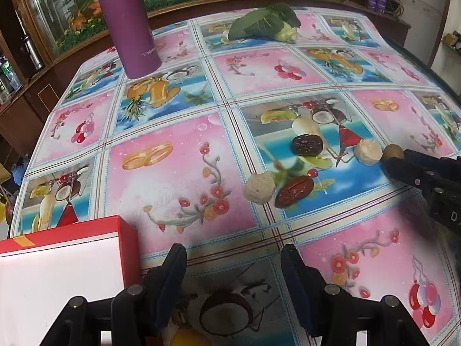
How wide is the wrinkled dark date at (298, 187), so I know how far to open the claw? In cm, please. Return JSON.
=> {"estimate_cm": 1.6}
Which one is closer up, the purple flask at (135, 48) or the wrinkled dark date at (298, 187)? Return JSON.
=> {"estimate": "wrinkled dark date"}
